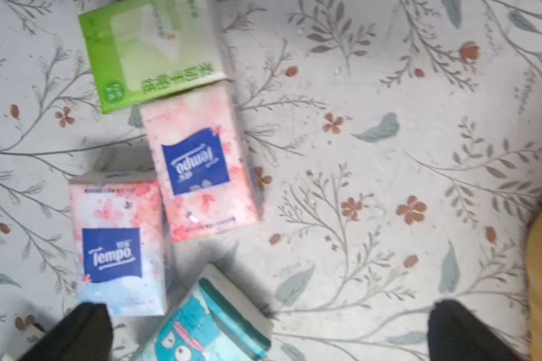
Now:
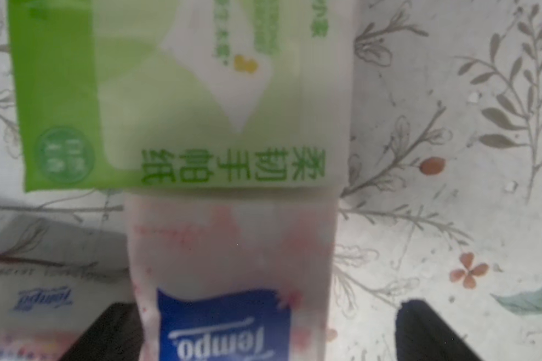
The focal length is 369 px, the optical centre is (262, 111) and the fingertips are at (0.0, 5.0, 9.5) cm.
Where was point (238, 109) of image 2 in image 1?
[173, 54]
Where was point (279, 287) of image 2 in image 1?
[211, 125]
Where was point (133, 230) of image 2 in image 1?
[145, 119]
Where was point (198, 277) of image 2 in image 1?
[177, 132]
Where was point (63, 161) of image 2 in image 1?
[113, 94]
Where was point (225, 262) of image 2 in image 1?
[183, 121]
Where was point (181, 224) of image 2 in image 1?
[164, 110]
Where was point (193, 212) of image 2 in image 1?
[168, 104]
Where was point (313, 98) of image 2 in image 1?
[200, 42]
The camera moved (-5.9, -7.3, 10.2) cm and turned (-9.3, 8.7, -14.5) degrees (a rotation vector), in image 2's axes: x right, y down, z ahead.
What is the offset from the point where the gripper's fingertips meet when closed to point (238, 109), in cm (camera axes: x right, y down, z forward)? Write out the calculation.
In image 1: (173, 54)
Lens distortion: small
Without the rotation = (173, 54) rotated by (9.3, -8.7, 14.5) degrees = (133, -44)
Parallax in y = -44 - 109 = -153 px
Pixels from centre = -44 - 111 = -155 px
Depth = (focal length * move down - pixels from centre * move ahead) / parallax = (369 * (-7.3) - (-155) * 10.2) / (-153) = (-2693.7 - (-1581)) / (-153) = -1112.7 / (-153) = 7.3 cm
Right of the camera = (x - centre x) * depth / focal length = (238 - 262) * 7.3 / 369 = -0.5 cm
Down from the camera = (y - centre y) * depth / focal length = (109 - 111) * 7.3 / 369 = 0.0 cm
Offset = (right, down, depth) - fingertips = (-0.5, 0.0, 7.3) - (0.0, 5.0, 9.5) = (-0.5, -5.0, -2.2) cm
Between the fingers? no
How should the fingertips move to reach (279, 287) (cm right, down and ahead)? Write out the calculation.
In image 1: (211, 125)
Lens distortion: small
Without the rotation = (211, 125) rotated by (9.3, -8.7, 14.5) degrees = (158, 44)
Parallax in y = 44 - 287 = -243 px
Pixels from centre = 44 - 111 = -67 px
Depth = (focal length * move down - pixels from centre * move ahead) / parallax = (369 * (-7.3) - (-67) * 10.2) / (-243) = (-2693.7 - (-683.4)) / (-243) = -2010.3 / (-243) = 8.3 cm
Right of the camera ≈ 0.4 cm
Down from the camera ≈ 3.7 cm
Offset = (right, down, depth) - fingertips = (0.4, 3.7, 8.3) - (0.0, 5.0, 9.5) = (0.4, -1.3, -1.2) cm
Between the fingers? maybe
